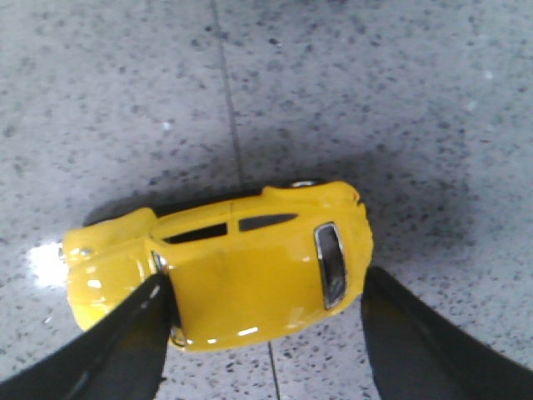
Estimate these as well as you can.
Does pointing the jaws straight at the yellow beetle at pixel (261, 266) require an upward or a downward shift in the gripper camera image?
Up, in the image.
